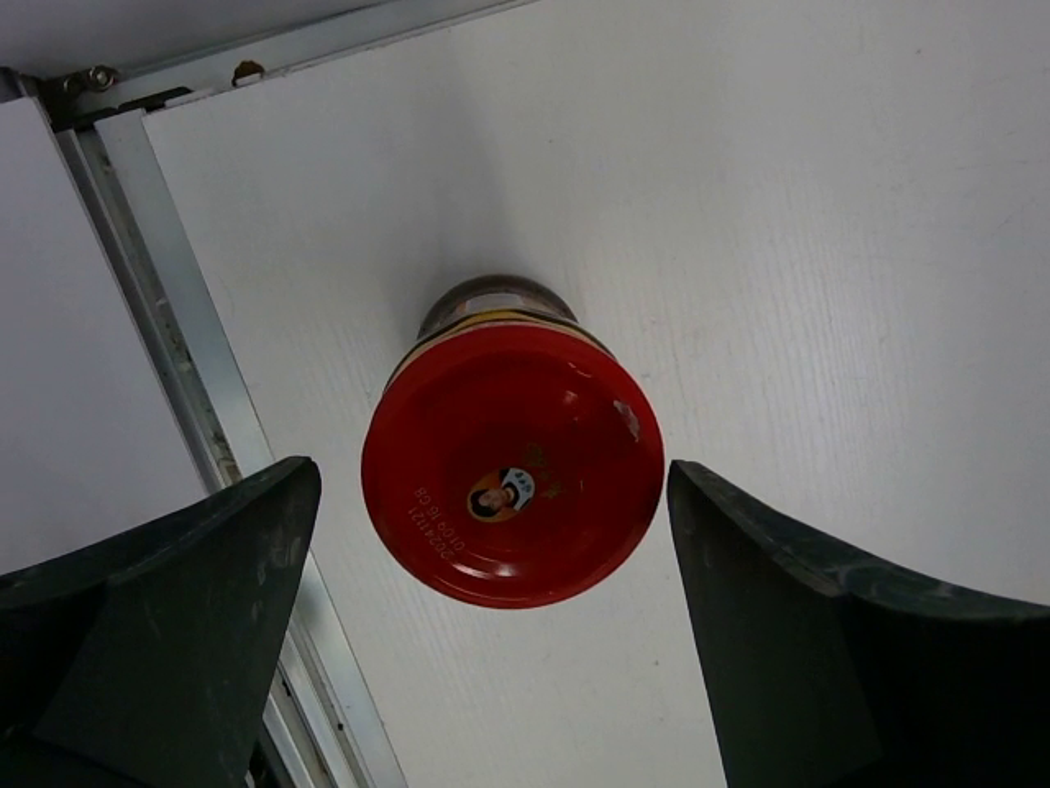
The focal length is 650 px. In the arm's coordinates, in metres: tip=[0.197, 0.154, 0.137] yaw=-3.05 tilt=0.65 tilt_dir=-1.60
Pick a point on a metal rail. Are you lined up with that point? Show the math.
Metal rail: at (181, 329)
Spot straight below the gripper: (489, 472)
Offset right in the image ≈ -0.125 m
Offset up in the image ≈ 0.017 m
Image right, in the arm's axes = (cos(yaw), sin(yaw)) = (cos(-3.05), sin(-3.05)) = (-0.996, -0.091)
Image up, in the arm's axes = (-sin(yaw), cos(yaw)) = (0.091, -0.996)
Move = offset right × image right + offset up × image up = -0.125 × (-0.996, -0.091) + 0.017 × (0.091, -0.996) = (0.126, -0.006) m
Goal = tip + move = (0.197, 0.154) + (0.126, -0.006) = (0.323, 0.148) m
Length of the move = √(0.126² + (-0.006)²) = 0.126 m
Lined up (within 0.02 m)? 0.126 ≥ 0.02, so no
